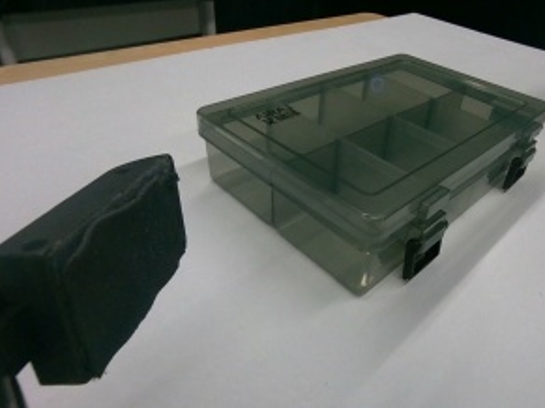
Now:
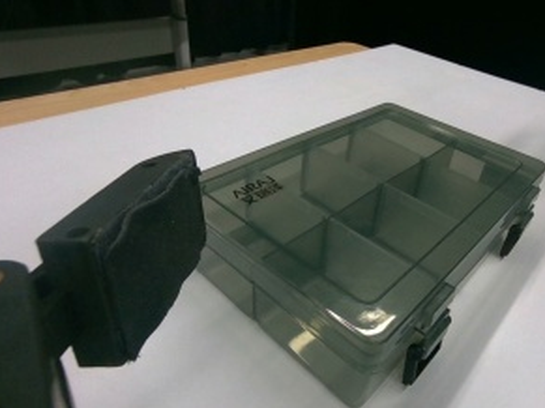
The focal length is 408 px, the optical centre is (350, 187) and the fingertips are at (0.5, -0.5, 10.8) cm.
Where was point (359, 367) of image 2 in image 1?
[361, 245]
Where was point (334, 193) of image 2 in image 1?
[347, 121]
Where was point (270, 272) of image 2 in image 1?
[288, 172]
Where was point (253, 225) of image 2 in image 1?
[274, 139]
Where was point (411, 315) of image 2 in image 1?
[407, 204]
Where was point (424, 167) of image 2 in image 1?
[433, 106]
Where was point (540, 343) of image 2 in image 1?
[533, 258]
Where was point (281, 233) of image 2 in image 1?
[299, 146]
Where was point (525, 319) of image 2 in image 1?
[521, 240]
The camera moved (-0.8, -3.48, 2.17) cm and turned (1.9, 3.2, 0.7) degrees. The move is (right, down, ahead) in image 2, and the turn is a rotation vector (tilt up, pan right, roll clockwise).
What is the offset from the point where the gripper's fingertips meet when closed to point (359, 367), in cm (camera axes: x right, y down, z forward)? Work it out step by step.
In image 1: (361, 245)
Lens distortion: small
Corrected for the turn = (361, 245) rotated by (-1.9, -3.2, -0.7) degrees = (339, 259)
Disparity in y = 259 - 367 = -108 px
Pixels from centre = 259 - 187 = 72 px
Depth = (focal length * move down - pixels from centre * move ahead) / disparity = (408 * (-3.48) - 72 * 2.17) / (-108) = (-1419.84 - 156.24) / (-108) = -1576.08 / (-108) = 14.6 cm
Right of the camera = (x - centre x) * depth / focal length = (359 - 350) * 14.6 / 408 = 0.3 cm
Down from the camera = (y - centre y) * depth / focal length = (367 - 187) * 14.6 / 408 = 6.4 cm
Offset = (right, down, depth) - fingertips = (0.3, 6.4, 14.6) - (0.5, -0.5, 10.8) = (-0.2, 6.9, 3.8) cm
Would the fingertips close on that exact spot? no
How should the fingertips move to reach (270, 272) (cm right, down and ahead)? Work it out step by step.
In image 1: (288, 172)
Lens distortion: small
Corrected for the turn = (288, 172) rotated by (-1.9, -3.2, -0.7) degrees = (264, 186)
Disparity in y = 186 - 272 = -86 px
Pixels from centre = 186 - 187 = -1 px
Depth = (focal length * move down - pixels from centre * move ahead) / disparity = (408 * (-3.48) - (-1) * 2.17) / (-86) = (-1419.84 - (-2.17)) / (-86) = -1417.67 / (-86) = 16.5 cm
Right of the camera = (x - centre x) * depth / focal length = (270 - 350) * 16.5 / 408 = -3.2 cm
Down from the camera = (y - centre y) * depth / focal length = (272 - 187) * 16.5 / 408 = 3.4 cm
Offset = (right, down, depth) - fingertips = (-3.2, 3.4, 16.5) - (0.5, -0.5, 10.8) = (-3.7, 3.9, 5.7) cm
Would the fingertips close on that exact spot? no
